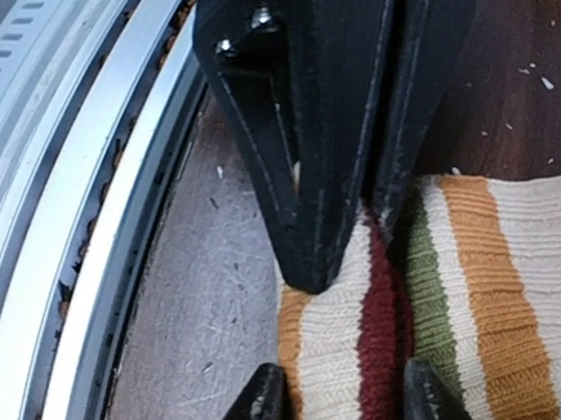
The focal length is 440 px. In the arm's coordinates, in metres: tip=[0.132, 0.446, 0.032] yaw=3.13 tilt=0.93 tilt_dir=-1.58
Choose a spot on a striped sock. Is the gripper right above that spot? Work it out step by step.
Striped sock: pixel (346, 338)
Where the gripper would land: (345, 383)
Error right in the image ≈ 0.000 m
Error up in the image ≈ 0.009 m
Image right, in the arm's axes = (cos(yaw), sin(yaw)) = (cos(3.13), sin(3.13)) = (-1.000, 0.012)
Image up, in the arm's axes = (-sin(yaw), cos(yaw)) = (-0.012, -1.000)
Move = error right * image right + error up * image up = 0.000 * (-1.000, 0.012) + 0.009 * (-0.012, -1.000) = (0.000, -0.009) m
New position = tip + move = (0.132, 0.446) + (0.000, -0.009) = (0.132, 0.437) m
Length of the move = sqrt(0.000^2 + (-0.009)^2) = 0.009 m
Lined up (within 0.02 m)? 0.009 < 0.02, so yes
